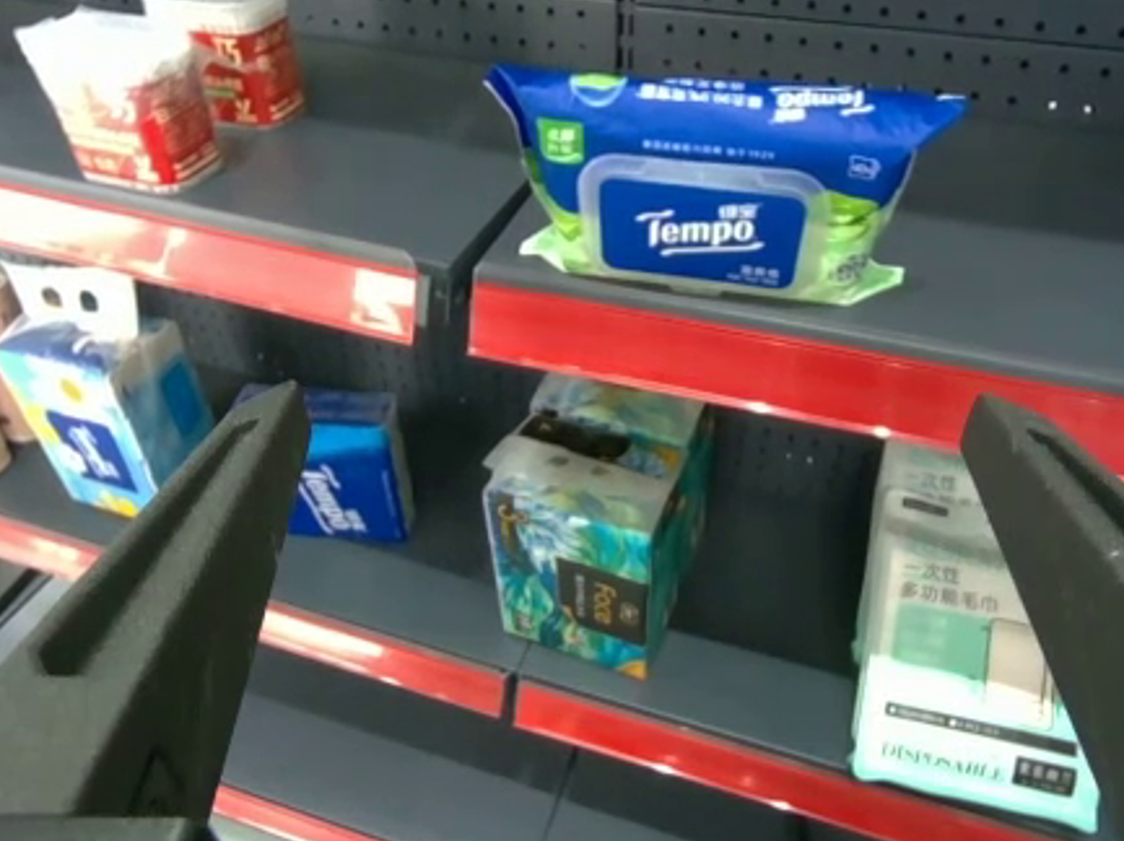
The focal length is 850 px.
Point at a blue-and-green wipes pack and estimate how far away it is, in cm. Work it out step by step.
Position in the image: (722, 198)
Opposite edges: (709, 288), (726, 81)
Size in pixels = √((726 − 709)² + (288 − 81)²) = 208 px
Actual size ≈ 9.2 cm
Depth = focal length × actual size / size in pixels = 850 × 9.2 / 208 = 37.6 cm
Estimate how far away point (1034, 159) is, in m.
0.531
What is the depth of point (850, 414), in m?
0.400
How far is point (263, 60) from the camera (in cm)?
52.5
